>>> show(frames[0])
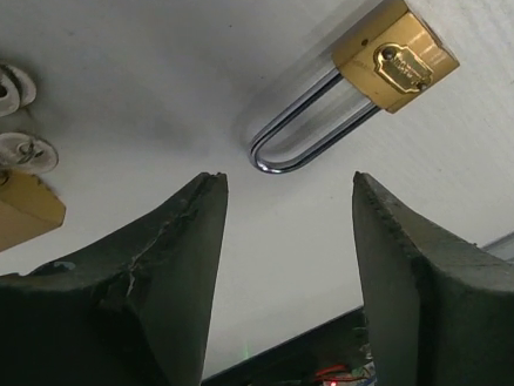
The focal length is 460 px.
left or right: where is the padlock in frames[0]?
right
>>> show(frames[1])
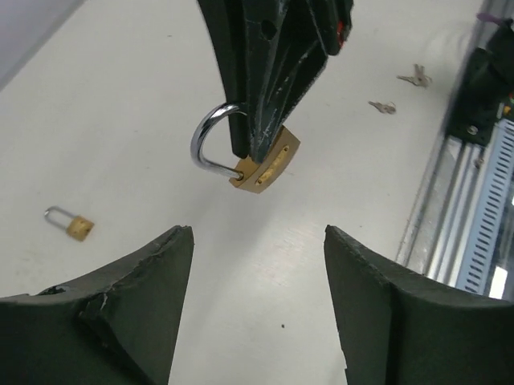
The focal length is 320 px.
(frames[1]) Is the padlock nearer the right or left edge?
left
